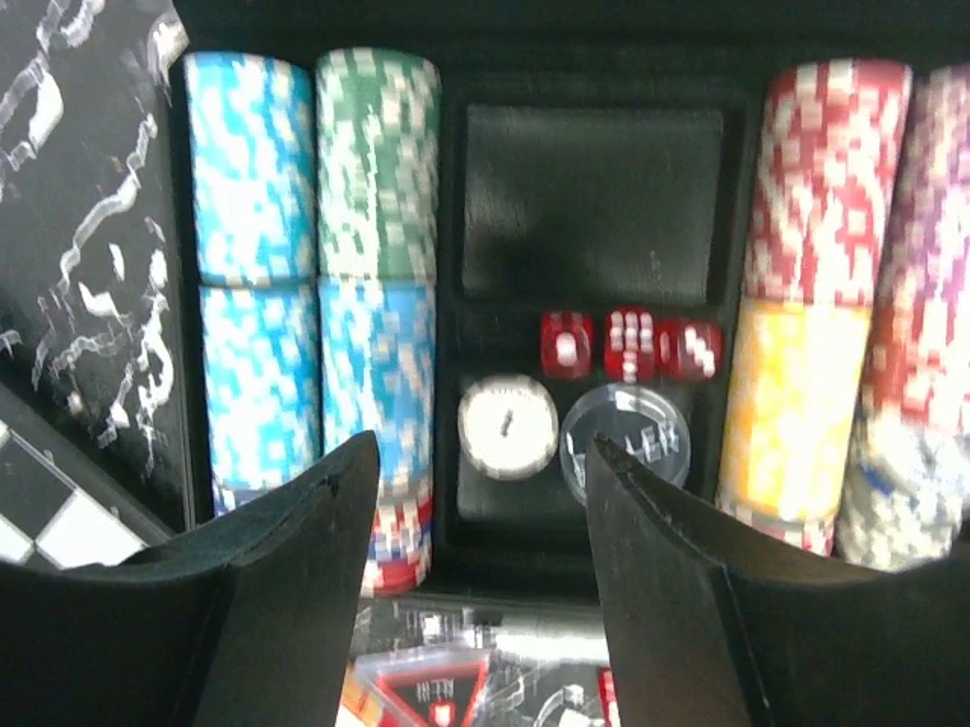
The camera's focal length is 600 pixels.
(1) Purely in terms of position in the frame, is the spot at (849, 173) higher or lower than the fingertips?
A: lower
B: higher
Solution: B
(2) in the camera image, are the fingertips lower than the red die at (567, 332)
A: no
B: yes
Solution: B
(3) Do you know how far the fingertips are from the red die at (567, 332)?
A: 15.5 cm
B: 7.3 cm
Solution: B
